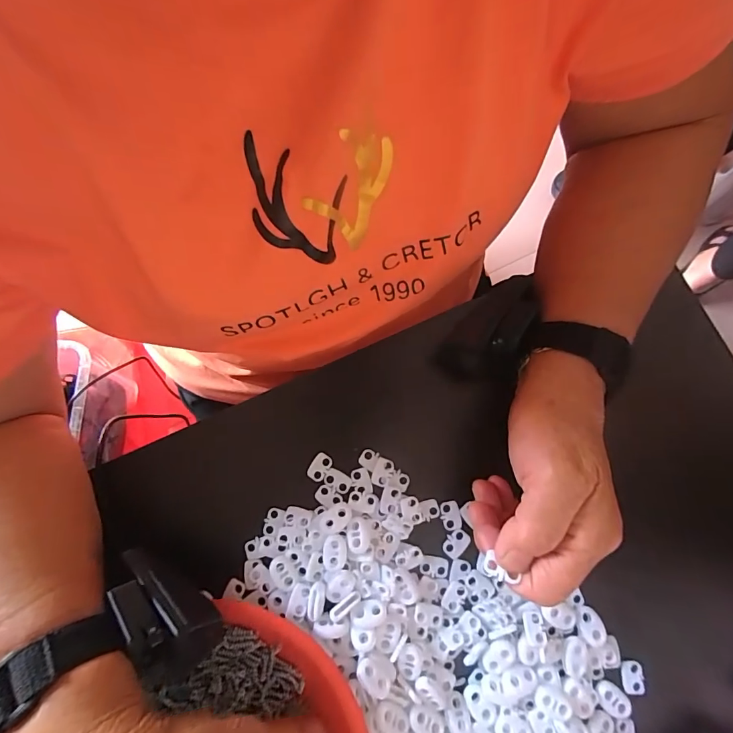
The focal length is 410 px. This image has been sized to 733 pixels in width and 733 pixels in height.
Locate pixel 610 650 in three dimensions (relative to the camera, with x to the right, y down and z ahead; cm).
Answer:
(15.3, 17.9, 25.9)

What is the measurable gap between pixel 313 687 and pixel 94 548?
0.505 ft

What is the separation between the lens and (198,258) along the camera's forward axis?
202 mm

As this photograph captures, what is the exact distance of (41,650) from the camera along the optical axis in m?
0.182

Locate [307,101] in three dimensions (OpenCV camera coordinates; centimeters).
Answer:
(-2.5, -11.0, 17.0)

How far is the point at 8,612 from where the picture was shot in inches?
7.52

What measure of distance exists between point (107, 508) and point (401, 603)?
204mm

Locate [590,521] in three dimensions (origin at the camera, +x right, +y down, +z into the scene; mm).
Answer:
(104, 72, 190)

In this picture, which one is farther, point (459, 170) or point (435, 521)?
point (435, 521)

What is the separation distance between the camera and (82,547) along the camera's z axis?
9.15 inches

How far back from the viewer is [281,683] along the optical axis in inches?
9.98

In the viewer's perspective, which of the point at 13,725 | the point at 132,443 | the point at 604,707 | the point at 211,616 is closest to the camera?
the point at 13,725

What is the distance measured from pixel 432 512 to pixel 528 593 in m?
0.087

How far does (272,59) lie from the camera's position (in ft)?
0.529

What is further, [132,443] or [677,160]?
[132,443]

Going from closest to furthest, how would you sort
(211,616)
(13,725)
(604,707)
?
(13,725) → (211,616) → (604,707)

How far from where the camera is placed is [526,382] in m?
0.236

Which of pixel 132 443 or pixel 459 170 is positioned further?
pixel 132 443

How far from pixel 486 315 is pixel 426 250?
69mm

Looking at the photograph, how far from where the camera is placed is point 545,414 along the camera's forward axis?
0.207 m

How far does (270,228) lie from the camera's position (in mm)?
200

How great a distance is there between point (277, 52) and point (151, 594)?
0.262 m

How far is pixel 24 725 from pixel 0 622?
0.046m
